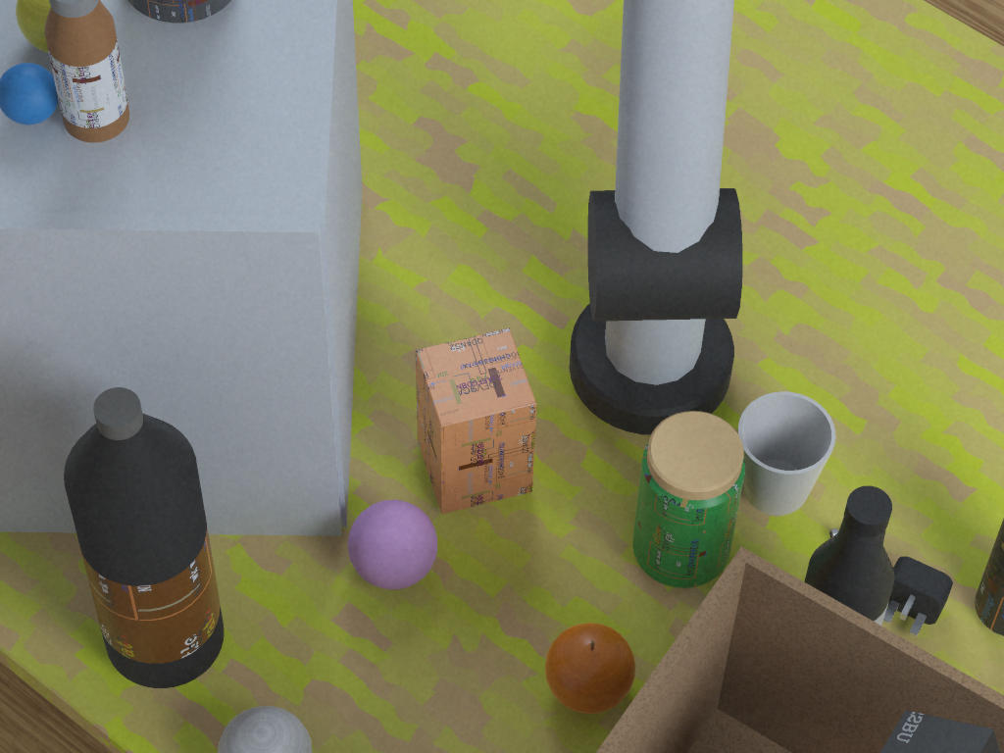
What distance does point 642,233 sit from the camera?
5.916 ft

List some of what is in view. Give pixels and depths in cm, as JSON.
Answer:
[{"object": "cup", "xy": [783, 450], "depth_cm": 192.6}, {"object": "bottle", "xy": [145, 543], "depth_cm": 164.9}]

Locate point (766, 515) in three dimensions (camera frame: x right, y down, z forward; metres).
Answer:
(0.202, 0.106, 1.912)

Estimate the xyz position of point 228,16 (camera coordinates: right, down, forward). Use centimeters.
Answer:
(-18.3, -24.2, 167.6)

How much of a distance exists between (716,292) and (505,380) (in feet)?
0.55

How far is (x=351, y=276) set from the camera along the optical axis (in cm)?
192.3

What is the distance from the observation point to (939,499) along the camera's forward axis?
192.3 centimetres

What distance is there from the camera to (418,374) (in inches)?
73.04

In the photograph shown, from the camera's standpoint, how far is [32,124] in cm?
161.0

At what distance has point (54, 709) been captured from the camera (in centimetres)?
278.0

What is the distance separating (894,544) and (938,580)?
72 mm

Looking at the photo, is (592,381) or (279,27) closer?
(279,27)

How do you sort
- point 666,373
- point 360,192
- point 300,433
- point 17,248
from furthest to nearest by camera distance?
point 360,192 → point 666,373 → point 300,433 → point 17,248

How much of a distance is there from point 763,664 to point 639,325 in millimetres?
290

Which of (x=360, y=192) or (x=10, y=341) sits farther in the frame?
(x=360, y=192)

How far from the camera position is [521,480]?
1.90m

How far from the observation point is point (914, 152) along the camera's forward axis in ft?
6.93

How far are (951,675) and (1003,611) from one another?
0.25 m
